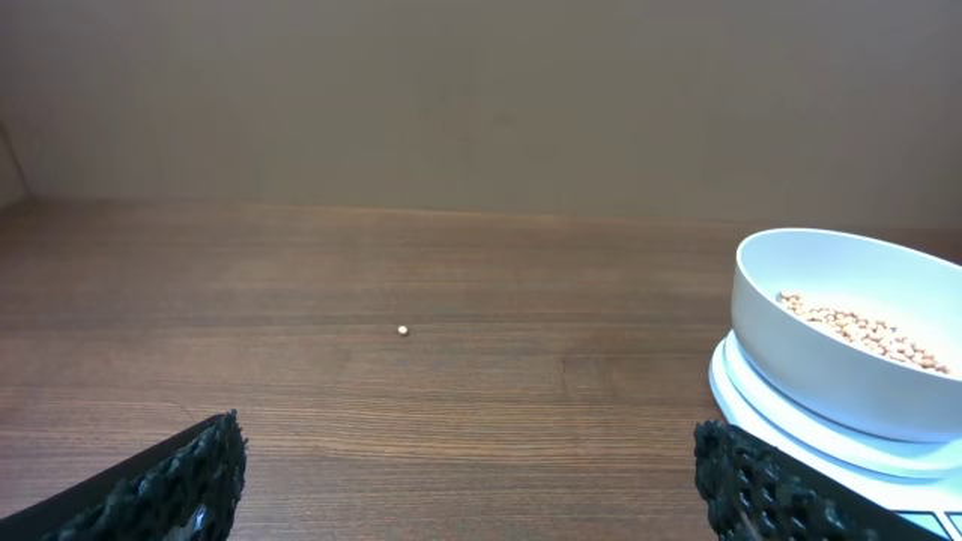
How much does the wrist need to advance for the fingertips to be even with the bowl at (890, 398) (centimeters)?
Along the tool axis, the bowl at (890, 398) sits beyond the tool tip by 12.0 centimeters.
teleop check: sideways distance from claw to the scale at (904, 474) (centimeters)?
The left-right offset of the scale at (904, 474) with respect to the end effector is 23.1 centimeters to the right.
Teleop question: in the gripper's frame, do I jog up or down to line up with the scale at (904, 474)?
In the tool frame, the vertical direction toward the scale at (904, 474) is down.
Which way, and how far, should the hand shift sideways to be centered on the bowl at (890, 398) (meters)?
Lining my fingers up with the bowl at (890, 398) takes a sideways move of 0.206 meters to the right.
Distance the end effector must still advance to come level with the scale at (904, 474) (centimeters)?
The scale at (904, 474) lies ahead of the gripper tips, along the gripper axis, by 11.9 centimeters.
